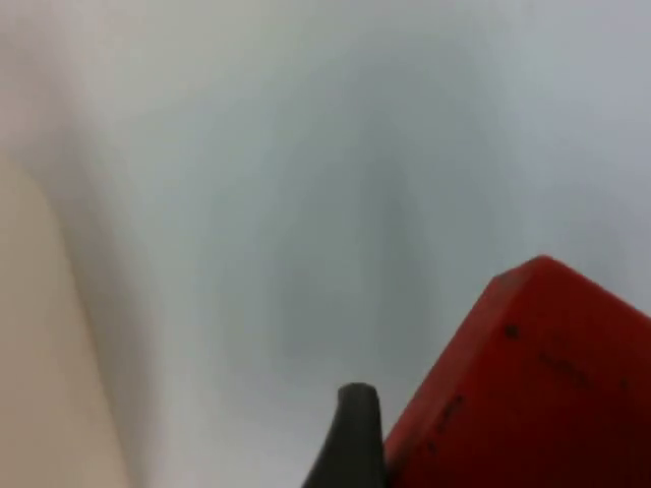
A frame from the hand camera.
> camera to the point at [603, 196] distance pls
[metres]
0.235 m
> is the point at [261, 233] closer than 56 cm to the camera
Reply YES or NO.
YES
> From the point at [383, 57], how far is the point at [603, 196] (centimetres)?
10.2 cm
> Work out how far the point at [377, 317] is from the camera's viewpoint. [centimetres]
23.6 cm
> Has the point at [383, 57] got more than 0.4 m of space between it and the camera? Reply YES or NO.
NO
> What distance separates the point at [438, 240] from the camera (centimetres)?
23.9 cm
